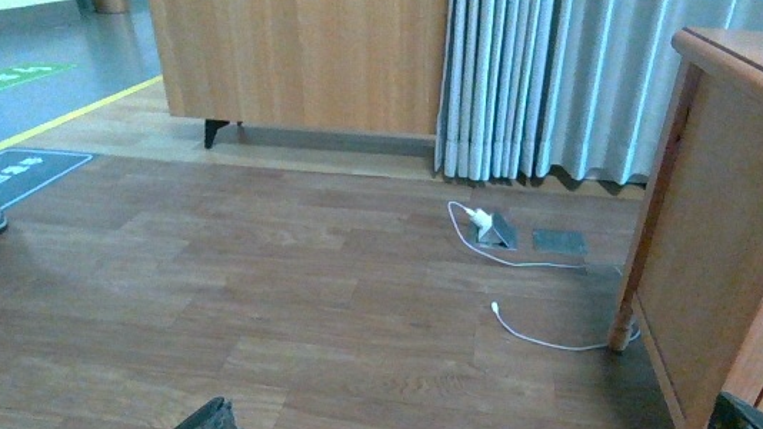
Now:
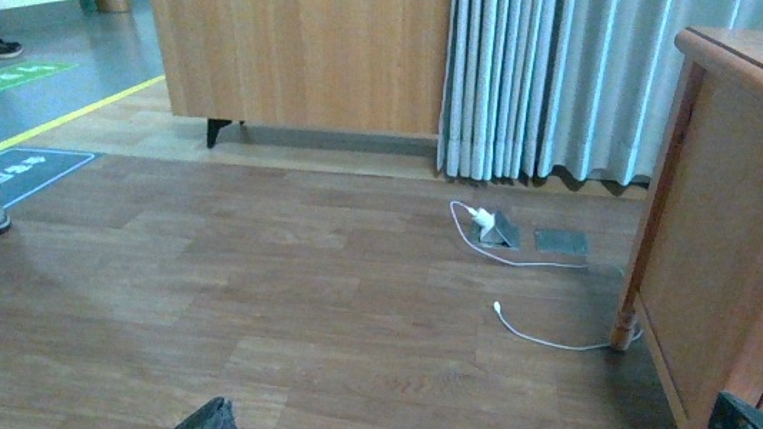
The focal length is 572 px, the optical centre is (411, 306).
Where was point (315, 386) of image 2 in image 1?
[312, 387]
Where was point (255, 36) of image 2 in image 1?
[252, 37]
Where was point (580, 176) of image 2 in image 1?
[578, 176]
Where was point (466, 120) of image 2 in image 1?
[464, 121]
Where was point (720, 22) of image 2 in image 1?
[717, 22]
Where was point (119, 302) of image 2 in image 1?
[116, 303]
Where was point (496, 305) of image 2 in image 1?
[494, 305]
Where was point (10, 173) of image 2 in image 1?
[7, 174]
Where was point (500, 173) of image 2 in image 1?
[498, 173]
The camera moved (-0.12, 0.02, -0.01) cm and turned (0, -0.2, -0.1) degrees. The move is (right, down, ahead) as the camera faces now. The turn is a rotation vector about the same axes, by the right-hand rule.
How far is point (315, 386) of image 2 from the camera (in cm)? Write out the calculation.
In image 1: (312, 387)
Lens distortion: small
Corrected for the turn = (312, 387) rotated by (0, 0.2, 0.1) degrees = (314, 387)
Disparity in x = 314 - 315 = -1 px, too small to triangulate
Depth by eye ≈ 94.2 cm
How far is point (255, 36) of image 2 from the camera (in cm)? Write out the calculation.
In image 1: (252, 37)
Lens distortion: small
Corrected for the turn = (252, 37) rotated by (0, 0.2, 0.1) degrees = (255, 37)
Disparity in y = 37 - 36 = 1 px, too small to triangulate
Depth by eye ≈ 165.9 cm
